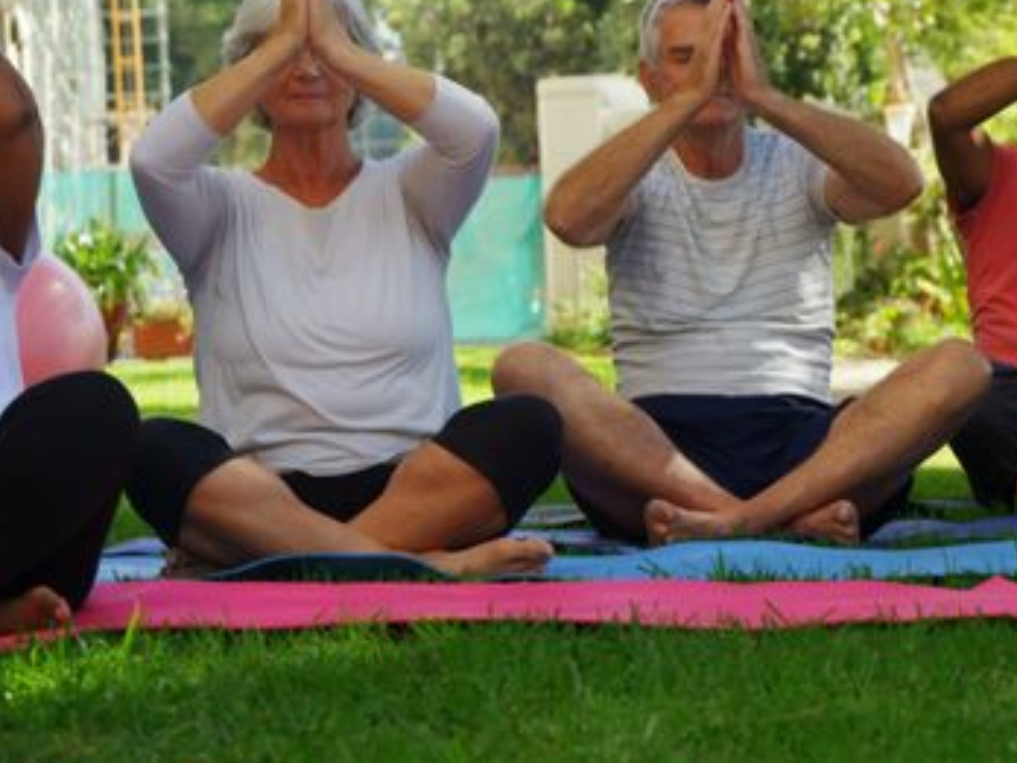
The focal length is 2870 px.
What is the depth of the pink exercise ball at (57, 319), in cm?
797.3
